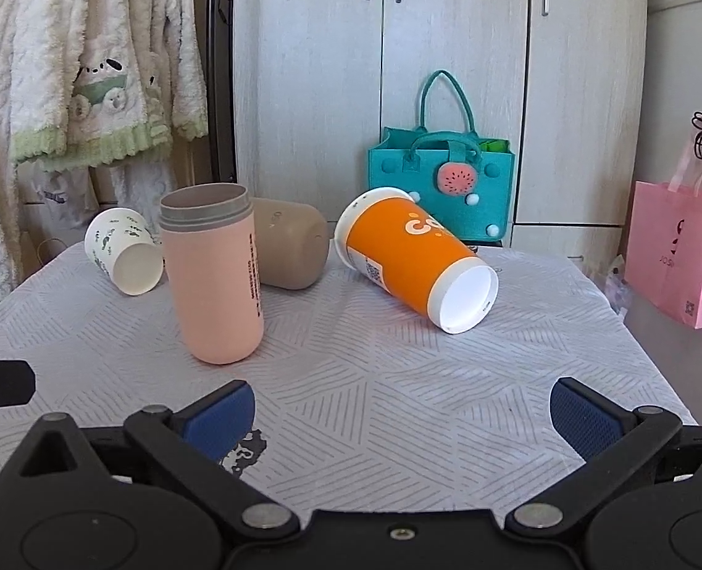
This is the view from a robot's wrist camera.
The orange cup located at (417,257) and the point at (586,329) sit about 15.5 centimetres from each other.
Straight-line distance, the point at (420,384) to the point at (479,108): 90.9 centimetres.
The range from the camera to the point at (599,200) is 110.6 centimetres.
In this photo, of the point at (207,415) and the point at (586,329), the more distant one is the point at (586,329).
Between the point at (363,402) and the orange cup located at (417,257), the one that lies farther from the camera is the orange cup located at (417,257).
Of the point at (479,108) and the point at (420,384), the shallower in depth is the point at (420,384).
The distance between the lens and the point at (546,211) is 112.5 centimetres.
